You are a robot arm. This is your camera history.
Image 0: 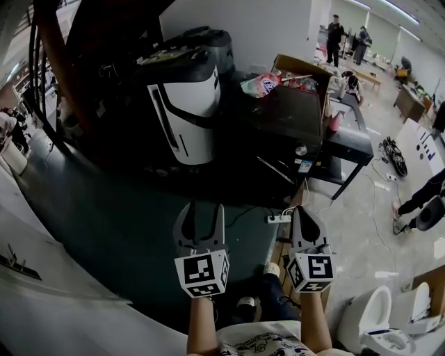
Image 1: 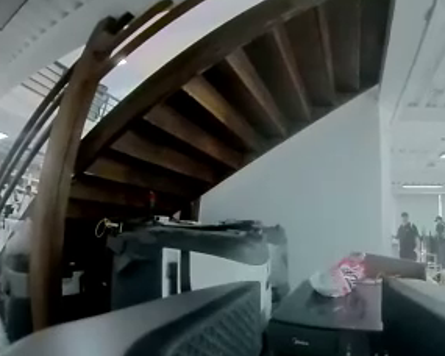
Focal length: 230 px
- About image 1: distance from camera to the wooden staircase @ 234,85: 1.54 meters
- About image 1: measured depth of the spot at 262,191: 2.40 meters
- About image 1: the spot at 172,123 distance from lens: 1.66 meters
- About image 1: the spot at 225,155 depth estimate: 2.26 meters
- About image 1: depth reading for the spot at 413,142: 3.10 meters
